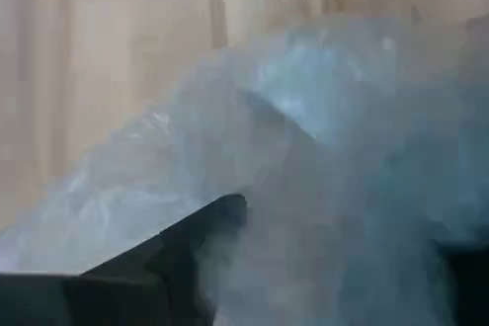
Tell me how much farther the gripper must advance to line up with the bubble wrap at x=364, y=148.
1.3 inches.
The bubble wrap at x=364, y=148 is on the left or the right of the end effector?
Right.
